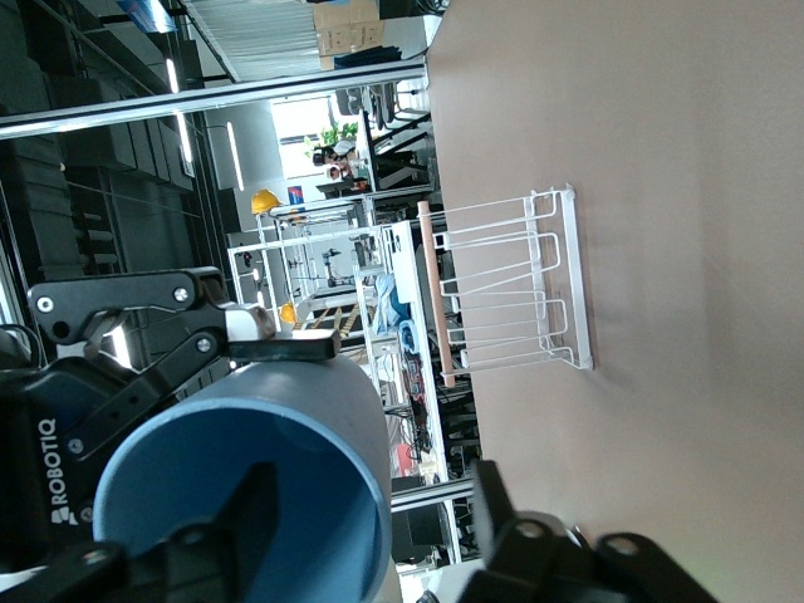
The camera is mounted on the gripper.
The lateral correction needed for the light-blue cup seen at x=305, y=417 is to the left.
